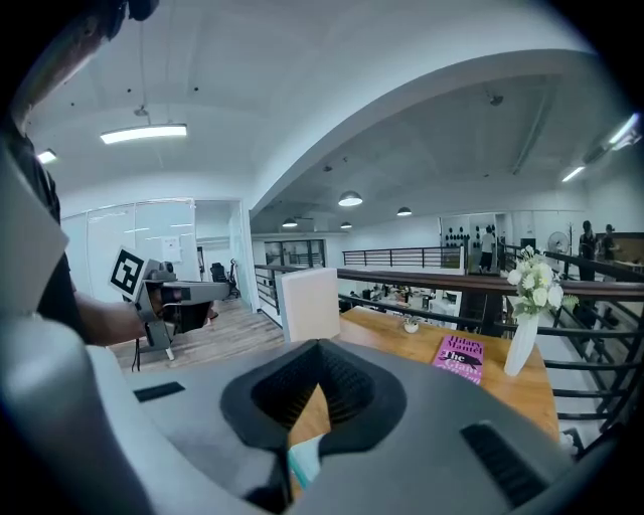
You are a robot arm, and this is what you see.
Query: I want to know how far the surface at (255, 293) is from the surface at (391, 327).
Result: 2.85 m
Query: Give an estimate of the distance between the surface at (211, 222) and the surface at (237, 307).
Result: 2.47 m
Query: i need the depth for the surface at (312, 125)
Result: 1.15 m
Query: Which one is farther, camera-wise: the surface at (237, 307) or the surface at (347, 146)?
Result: The surface at (237, 307)
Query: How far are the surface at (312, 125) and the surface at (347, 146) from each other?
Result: 1.97 m
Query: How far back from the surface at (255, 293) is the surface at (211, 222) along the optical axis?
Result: 0.71 m
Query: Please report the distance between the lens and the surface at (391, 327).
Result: 0.68 m
